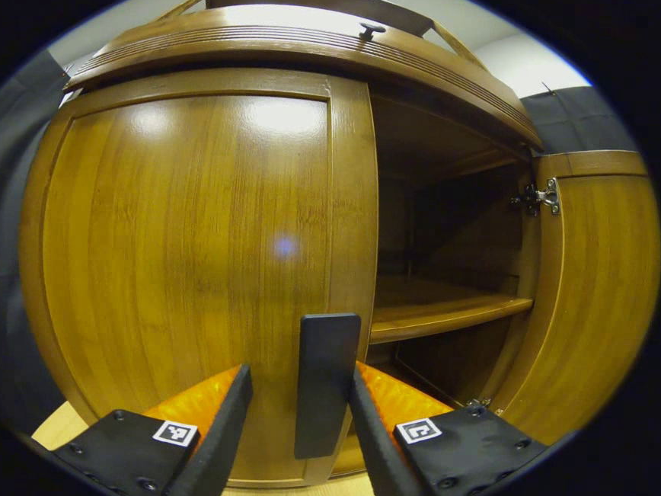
Judging by eye, the inner shelf near (439, 311) is 22.6 cm from the camera.
Measured from the camera, the point at (398, 102) is 17.2 cm away.
From where the picture was taken, the dark upright handle near (327, 383) is about 11.5 cm away.
Comparing the point at (324, 74) with the point at (157, 420), the object at greater depth is the point at (324, 74).
Of the point at (279, 180) and the point at (490, 178), the camera is closer to the point at (279, 180).
Between the inner shelf near (439, 311) and the point at (291, 91), the distance is 25.2 cm.
The image puts the point at (174, 310) at a depth of 11.7 cm.
